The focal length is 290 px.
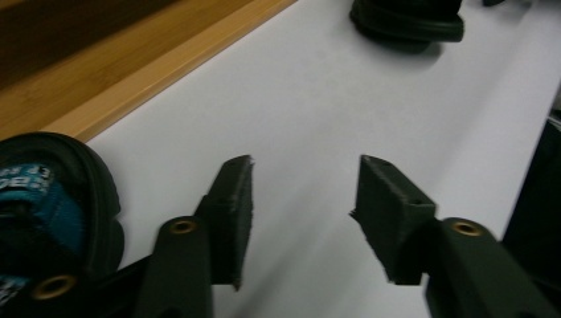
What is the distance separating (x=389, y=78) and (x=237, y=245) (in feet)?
0.703

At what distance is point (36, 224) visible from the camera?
0.348ft

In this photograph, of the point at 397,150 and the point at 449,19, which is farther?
the point at 449,19

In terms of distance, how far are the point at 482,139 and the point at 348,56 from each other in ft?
0.408

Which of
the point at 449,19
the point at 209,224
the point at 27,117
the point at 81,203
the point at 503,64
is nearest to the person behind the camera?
the point at 209,224

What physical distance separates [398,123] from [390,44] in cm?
9.3

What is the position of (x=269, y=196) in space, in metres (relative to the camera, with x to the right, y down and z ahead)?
(-0.007, 0.024, 0.181)

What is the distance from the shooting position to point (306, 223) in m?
0.175

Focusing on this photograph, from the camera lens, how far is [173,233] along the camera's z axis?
0.065 meters

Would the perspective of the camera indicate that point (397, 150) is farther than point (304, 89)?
No

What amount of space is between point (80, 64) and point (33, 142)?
103mm

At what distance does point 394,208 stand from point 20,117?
0.233 metres

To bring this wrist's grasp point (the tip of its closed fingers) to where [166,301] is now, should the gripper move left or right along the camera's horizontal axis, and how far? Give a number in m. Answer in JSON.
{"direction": "left", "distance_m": 0.029}

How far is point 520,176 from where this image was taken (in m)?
0.200

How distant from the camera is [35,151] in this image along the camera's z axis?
138 mm

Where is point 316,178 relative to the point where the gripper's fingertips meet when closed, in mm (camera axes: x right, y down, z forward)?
(14, 5, 76)

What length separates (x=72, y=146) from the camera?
0.143 meters

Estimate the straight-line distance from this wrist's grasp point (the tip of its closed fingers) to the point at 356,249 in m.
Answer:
0.081

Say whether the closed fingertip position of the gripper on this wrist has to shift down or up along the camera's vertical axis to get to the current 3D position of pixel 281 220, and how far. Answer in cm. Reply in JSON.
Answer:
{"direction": "down", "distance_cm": 3.0}

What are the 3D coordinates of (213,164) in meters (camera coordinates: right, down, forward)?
(-0.044, 0.004, 0.189)

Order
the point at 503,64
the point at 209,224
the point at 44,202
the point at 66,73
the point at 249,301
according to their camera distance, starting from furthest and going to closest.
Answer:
the point at 503,64 > the point at 66,73 > the point at 249,301 > the point at 44,202 > the point at 209,224

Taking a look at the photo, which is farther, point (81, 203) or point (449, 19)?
point (449, 19)

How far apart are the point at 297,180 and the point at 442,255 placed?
0.416ft

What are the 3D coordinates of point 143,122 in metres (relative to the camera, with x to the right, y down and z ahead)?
(-0.096, -0.026, 0.201)

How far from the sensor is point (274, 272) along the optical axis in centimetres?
16.1

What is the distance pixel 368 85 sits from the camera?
0.234 metres

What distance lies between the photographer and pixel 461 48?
10.62 inches
